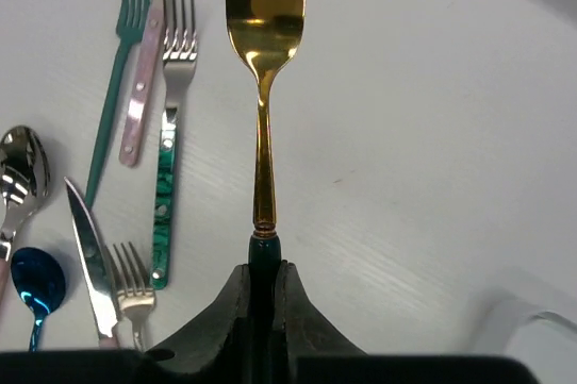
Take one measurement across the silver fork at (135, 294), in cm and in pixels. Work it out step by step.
Physical size ~ 2.7 cm
Edges: (117, 301), (153, 289)
Apparent size = sqrt((153 - 117)**2 + (301 - 289)**2) = 38 px
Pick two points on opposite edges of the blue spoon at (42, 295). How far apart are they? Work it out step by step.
Physical size ~ 2.8 cm
Edges: (23, 300), (65, 290)
Apparent size = sqrt((65 - 23)**2 + (300 - 290)**2) = 43 px
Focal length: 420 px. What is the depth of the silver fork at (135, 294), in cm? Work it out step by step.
Depth = focal length * physical size / apparent size = 420 * 2.7 / 38 = 29.8 cm
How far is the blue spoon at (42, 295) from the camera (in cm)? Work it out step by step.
Depth = focal length * physical size / apparent size = 420 * 2.8 / 43 = 27.3 cm
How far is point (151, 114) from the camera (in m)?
0.292
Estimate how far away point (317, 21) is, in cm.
29.0
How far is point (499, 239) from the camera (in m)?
0.292
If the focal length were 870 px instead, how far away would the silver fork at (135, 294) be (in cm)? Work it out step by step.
Depth = focal length * physical size / apparent size = 870 * 2.7 / 38 = 61.8 cm
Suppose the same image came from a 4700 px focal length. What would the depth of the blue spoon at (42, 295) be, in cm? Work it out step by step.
Depth = focal length * physical size / apparent size = 4700 * 2.8 / 43 = 306.0 cm
